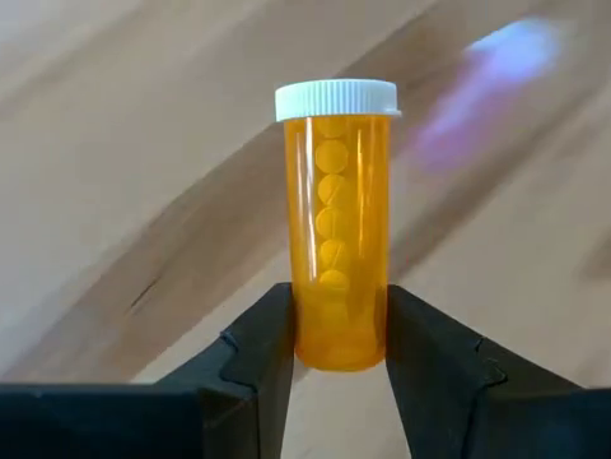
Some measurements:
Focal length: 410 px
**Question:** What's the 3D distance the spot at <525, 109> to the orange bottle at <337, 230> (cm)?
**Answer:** 16.8 cm

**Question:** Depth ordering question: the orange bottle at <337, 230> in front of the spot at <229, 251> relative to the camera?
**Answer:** yep

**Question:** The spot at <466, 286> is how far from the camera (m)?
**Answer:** 0.190 m

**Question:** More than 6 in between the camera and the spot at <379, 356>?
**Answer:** nope

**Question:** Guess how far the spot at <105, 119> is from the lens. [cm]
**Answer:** 17.0 cm

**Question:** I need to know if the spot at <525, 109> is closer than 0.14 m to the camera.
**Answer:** nope

